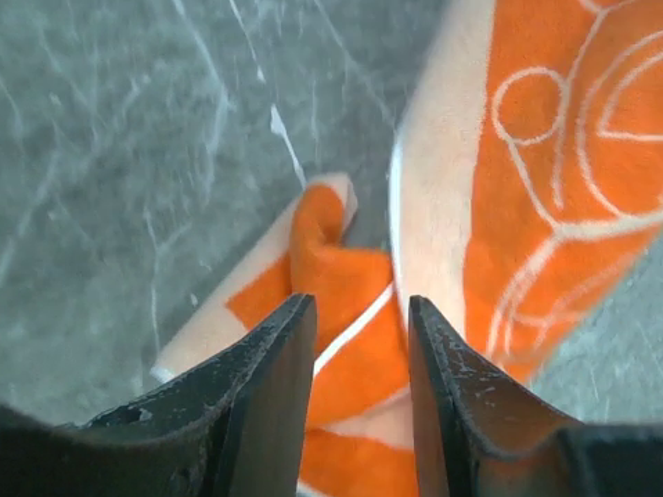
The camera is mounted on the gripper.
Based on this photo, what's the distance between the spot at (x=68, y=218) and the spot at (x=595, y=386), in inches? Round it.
17 in
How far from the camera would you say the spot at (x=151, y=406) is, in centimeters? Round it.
8 cm
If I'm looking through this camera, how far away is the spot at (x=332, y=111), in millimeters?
442 mm
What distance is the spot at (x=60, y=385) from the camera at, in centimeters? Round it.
32 cm
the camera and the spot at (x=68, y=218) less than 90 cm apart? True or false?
true
